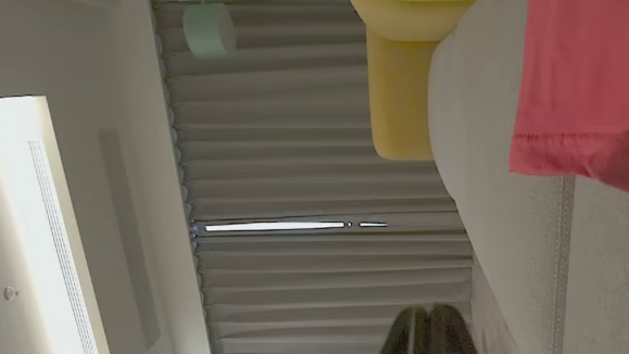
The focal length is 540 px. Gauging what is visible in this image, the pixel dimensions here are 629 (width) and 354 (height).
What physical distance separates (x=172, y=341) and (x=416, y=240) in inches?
79.87

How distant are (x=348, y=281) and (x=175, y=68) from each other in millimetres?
1823

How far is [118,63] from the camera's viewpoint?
12.777 ft

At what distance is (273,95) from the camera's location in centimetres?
380.4

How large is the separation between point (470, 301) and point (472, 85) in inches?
122.21

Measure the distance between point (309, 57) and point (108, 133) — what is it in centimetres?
134.0

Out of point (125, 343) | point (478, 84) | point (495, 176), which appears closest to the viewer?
point (495, 176)

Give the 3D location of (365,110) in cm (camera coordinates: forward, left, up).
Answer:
(370.9, -34.7, 44.0)

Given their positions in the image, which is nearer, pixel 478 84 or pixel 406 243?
pixel 478 84

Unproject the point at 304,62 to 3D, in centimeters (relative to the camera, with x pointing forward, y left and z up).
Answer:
(373.2, 4.4, 72.5)

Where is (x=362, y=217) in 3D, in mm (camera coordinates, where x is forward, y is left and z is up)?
(3845, -335, -284)

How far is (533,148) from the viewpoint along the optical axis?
8.64 inches

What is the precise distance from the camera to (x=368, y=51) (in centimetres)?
287.8

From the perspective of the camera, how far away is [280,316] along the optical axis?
4096 mm

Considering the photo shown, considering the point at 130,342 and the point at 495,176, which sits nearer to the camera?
the point at 495,176

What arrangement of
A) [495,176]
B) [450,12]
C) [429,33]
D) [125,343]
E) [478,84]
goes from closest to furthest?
[495,176], [478,84], [450,12], [429,33], [125,343]

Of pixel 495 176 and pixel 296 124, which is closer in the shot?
pixel 495 176

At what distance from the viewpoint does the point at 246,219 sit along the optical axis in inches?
157.43

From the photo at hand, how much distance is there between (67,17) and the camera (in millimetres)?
3460

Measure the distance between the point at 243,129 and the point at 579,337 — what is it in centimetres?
363.1

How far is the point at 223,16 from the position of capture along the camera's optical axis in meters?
3.292

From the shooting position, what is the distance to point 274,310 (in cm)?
409.3

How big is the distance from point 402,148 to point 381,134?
0.132 meters
